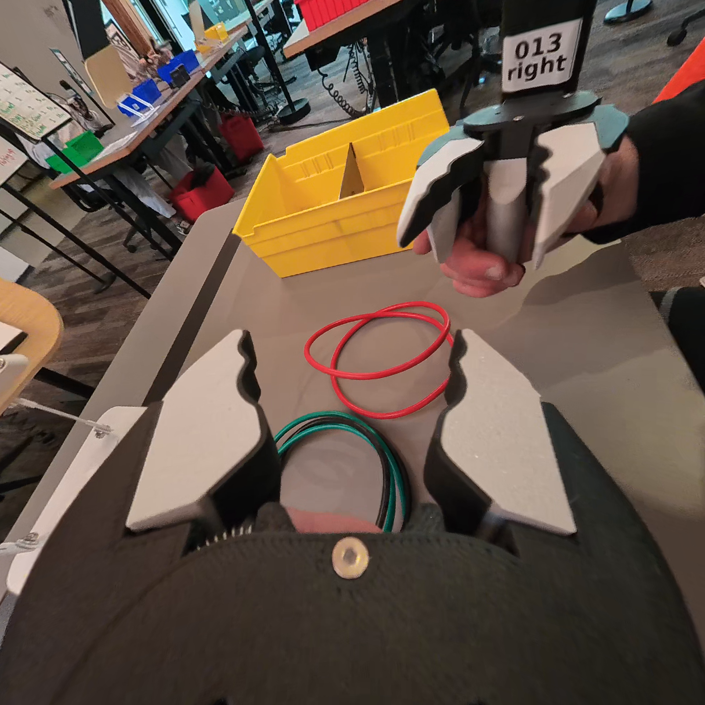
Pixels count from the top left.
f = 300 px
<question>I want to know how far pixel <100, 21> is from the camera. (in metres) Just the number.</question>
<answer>1.70</answer>
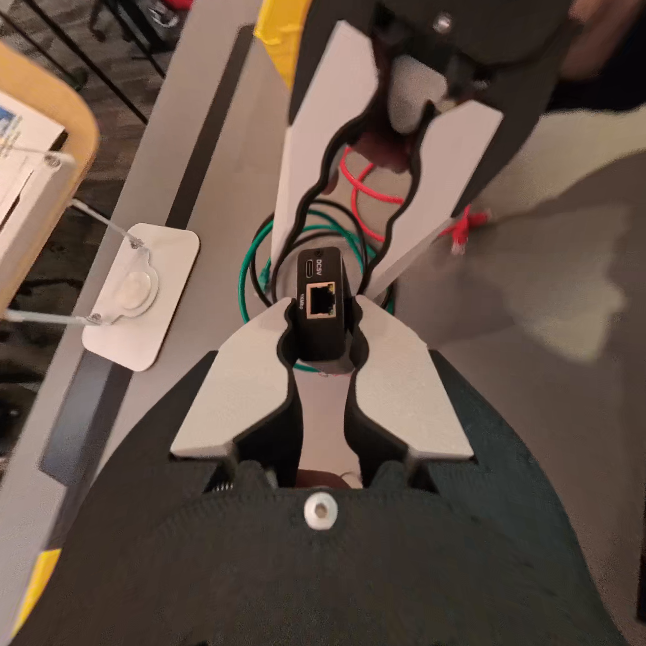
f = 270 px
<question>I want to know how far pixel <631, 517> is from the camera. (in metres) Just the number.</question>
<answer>0.22</answer>
